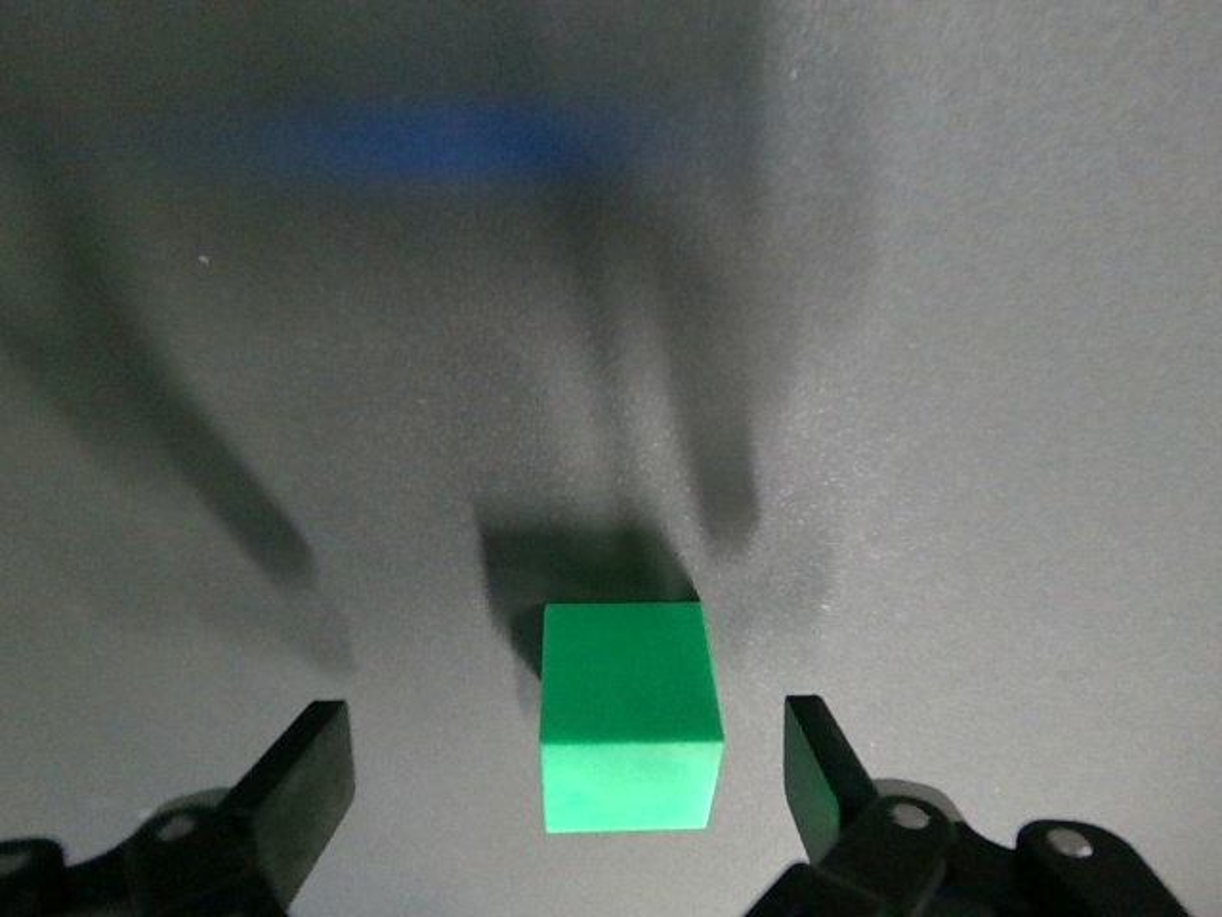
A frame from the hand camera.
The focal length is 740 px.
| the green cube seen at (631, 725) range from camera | 14.0 centimetres |
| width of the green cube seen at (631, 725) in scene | 3.4 centimetres |
